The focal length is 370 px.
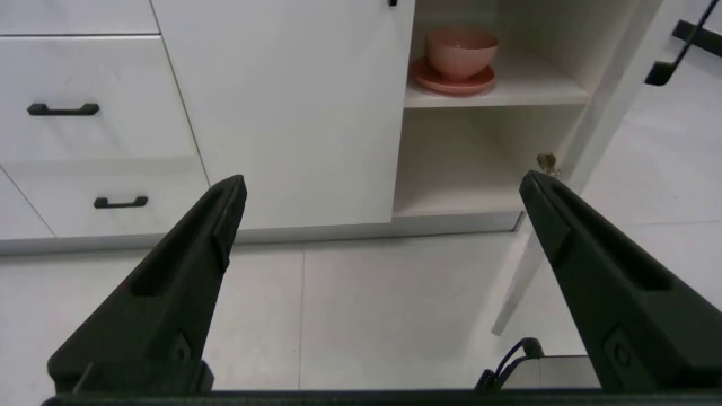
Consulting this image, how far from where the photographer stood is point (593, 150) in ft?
2.379

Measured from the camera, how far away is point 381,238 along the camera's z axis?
0.958 metres

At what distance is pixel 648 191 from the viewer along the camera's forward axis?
1.163 m

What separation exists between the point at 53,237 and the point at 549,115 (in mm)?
1153

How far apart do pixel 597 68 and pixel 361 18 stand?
0.464 m

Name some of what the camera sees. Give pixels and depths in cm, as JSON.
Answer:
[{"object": "floor", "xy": [337, 316], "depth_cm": 81.0}]

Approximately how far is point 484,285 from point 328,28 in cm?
64.7

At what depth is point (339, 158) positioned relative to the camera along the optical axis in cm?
74.2

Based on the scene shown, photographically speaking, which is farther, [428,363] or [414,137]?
[414,137]

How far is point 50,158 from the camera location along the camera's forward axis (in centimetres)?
68.8

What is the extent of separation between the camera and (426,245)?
947mm

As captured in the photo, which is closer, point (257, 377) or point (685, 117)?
point (257, 377)

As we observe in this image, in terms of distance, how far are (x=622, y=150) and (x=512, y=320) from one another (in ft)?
2.933

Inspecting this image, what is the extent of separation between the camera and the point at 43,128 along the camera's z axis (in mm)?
646

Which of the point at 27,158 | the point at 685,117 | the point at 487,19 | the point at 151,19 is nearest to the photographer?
the point at 151,19

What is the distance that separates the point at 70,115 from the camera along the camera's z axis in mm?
609

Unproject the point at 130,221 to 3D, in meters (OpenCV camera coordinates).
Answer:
(-0.503, 0.024, 0.805)

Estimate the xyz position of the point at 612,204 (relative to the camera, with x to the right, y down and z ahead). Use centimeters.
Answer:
(75.9, -1.8, 111.2)
